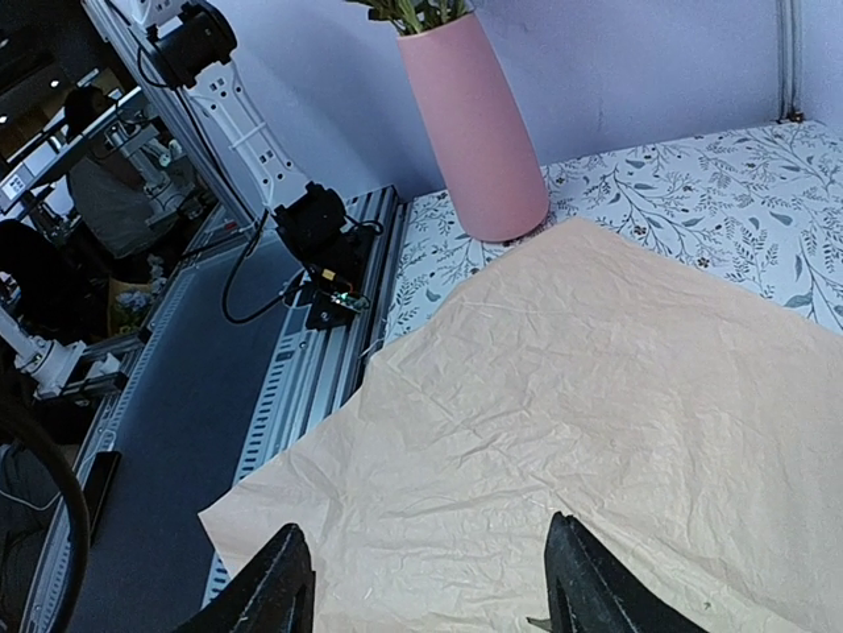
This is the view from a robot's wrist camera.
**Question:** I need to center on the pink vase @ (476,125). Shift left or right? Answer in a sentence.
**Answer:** To grasp the pink vase @ (476,125), the jaws have to slide right.

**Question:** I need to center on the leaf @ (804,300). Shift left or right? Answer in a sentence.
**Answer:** To grasp the leaf @ (804,300), the jaws have to slide right.

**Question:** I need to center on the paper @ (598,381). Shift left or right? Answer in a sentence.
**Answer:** To grasp the paper @ (598,381), the jaws have to slide right.

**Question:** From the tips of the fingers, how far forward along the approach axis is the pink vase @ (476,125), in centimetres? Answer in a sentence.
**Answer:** In the pointing direction, the distance still to close between the jaws and the pink vase @ (476,125) is 42 centimetres.

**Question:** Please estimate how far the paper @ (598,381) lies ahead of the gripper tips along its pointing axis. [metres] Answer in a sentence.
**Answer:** The along-axis distance from the fingertips to the paper @ (598,381) works out to 0.24 metres.

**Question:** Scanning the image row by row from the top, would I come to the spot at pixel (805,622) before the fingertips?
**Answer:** No.

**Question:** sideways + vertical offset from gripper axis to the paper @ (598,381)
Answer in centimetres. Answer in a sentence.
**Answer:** The in-plane displacement from the gripper axis to the paper @ (598,381) amounts to 15 centimetres right and 12 centimetres down.

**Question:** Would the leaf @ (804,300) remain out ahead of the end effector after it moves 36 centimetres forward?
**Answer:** No.

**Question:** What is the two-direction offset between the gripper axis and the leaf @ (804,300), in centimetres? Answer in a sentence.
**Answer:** The in-plane displacement from the gripper axis to the leaf @ (804,300) amounts to 37 centimetres right and 4 centimetres down.

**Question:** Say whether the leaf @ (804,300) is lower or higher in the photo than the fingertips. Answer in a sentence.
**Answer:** The leaf @ (804,300) is higher in the photo.

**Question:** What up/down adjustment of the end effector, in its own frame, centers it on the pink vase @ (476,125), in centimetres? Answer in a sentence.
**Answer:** The up/down move of the end effector in its own frame that lines it up with the pink vase @ (476,125) is 8 centimetres up.

